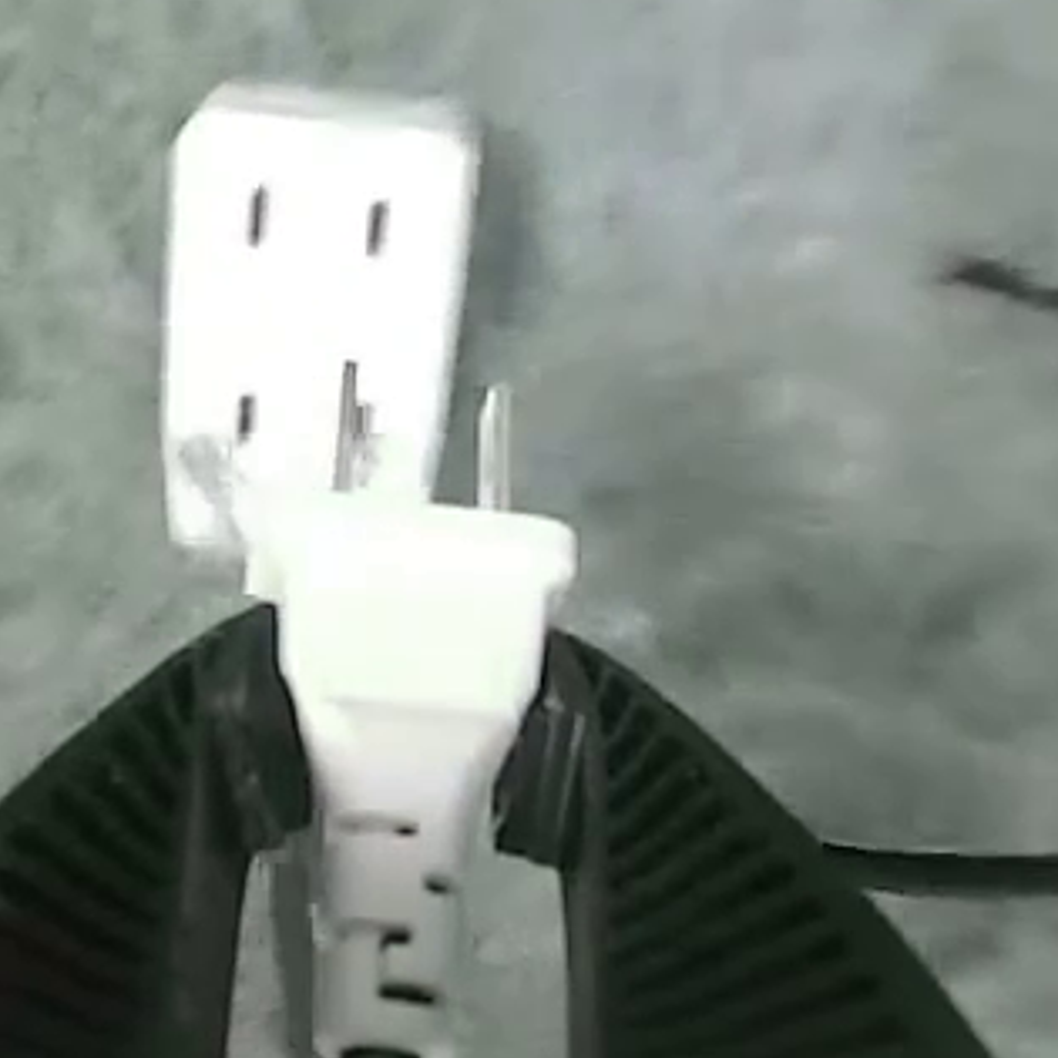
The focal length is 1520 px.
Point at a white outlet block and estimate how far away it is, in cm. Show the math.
Position in the image: (320, 230)
Edge pixels: (167, 313), (455, 335)
Span in pixels = √((455 − 167)² + (335 − 313)²) = 289 px
Physical span ≈ 3.1 cm
Distance from the camera = focal length × physical span / span in pixels = 1520 × 3.1 / 289 = 16.3 cm
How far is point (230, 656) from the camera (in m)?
0.121
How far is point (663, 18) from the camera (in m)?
0.168
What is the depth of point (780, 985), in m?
0.089
